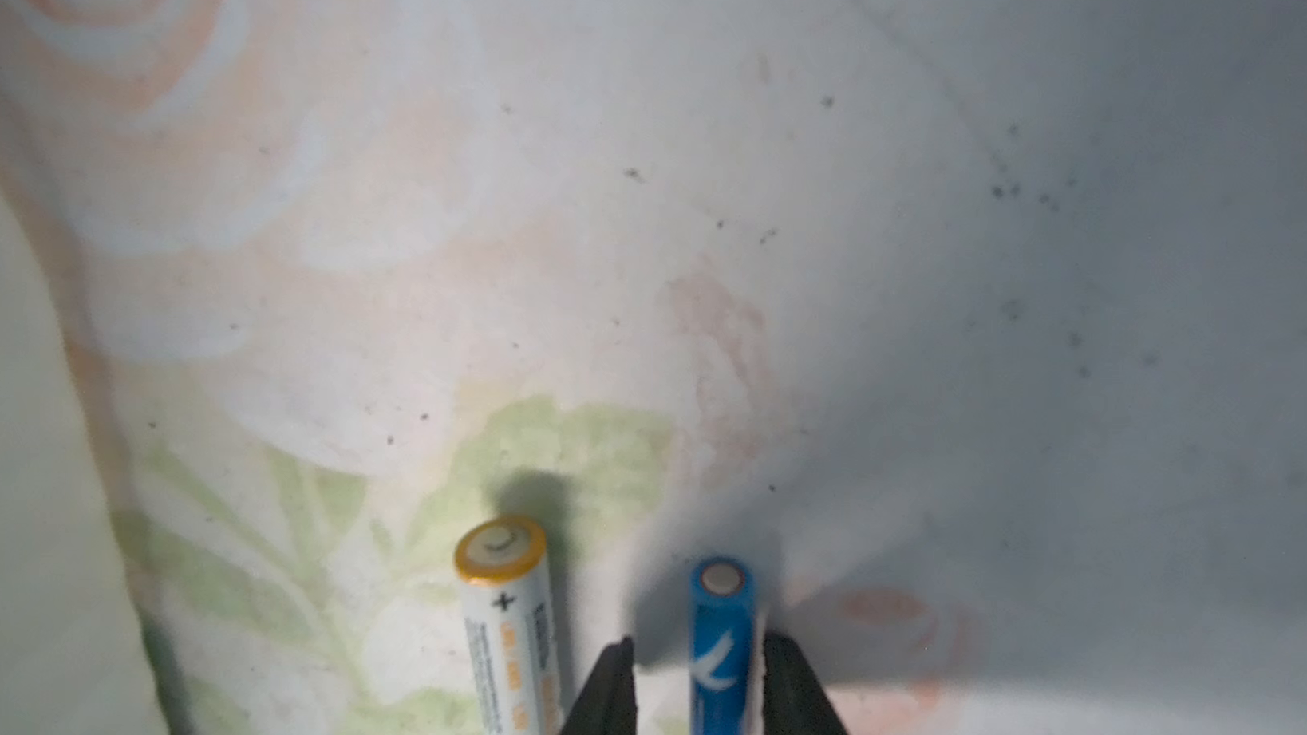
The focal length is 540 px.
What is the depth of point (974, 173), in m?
0.07
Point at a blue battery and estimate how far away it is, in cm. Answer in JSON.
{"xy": [716, 689], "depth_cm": 8.6}
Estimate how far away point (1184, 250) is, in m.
0.07
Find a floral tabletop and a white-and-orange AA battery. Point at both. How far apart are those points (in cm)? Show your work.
Floral tabletop: at (989, 275), depth ≈ 6.9 cm
White-and-orange AA battery: at (511, 648), depth ≈ 8.8 cm
Gap in the image plane ≈ 8.6 cm
Depth gap = 8.8 − 6.9 = 1.9 cm
Total distance = √(gap in the image plane² + depth gap²) = √(8.6² + 1.9²) = 8.8 cm
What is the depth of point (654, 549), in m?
0.09
